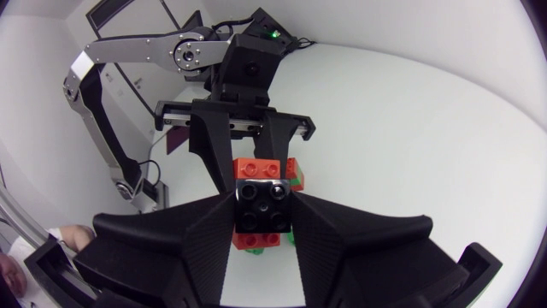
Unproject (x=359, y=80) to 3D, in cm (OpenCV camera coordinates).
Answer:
(27.4, -18.7, 50.5)

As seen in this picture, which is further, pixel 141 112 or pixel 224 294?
pixel 141 112

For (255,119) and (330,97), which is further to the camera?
(330,97)

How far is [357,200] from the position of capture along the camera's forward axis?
27.9 cm

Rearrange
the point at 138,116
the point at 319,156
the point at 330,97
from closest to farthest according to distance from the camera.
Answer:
the point at 319,156 → the point at 330,97 → the point at 138,116

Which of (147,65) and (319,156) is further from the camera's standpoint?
(147,65)

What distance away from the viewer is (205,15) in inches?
84.49

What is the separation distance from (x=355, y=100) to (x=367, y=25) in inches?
14.67

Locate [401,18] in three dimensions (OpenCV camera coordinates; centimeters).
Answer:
(42.4, -39.6, 40.2)

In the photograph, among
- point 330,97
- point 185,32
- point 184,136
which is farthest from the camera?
point 184,136

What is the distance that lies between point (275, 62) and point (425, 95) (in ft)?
1.402

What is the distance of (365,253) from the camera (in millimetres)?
38

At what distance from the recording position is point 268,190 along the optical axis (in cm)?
10.7

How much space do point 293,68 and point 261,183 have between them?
2.402 ft

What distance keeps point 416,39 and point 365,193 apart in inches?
20.93

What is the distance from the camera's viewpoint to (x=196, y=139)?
0.168m

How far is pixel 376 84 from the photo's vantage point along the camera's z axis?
18.08 inches

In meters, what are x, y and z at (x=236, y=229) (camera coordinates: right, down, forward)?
(-0.017, 0.049, 0.104)

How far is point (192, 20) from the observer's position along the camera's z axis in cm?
78.4

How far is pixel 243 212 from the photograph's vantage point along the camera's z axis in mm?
105

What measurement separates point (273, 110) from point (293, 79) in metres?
0.542

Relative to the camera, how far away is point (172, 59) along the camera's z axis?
201 mm

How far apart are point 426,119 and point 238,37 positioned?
1.303 ft
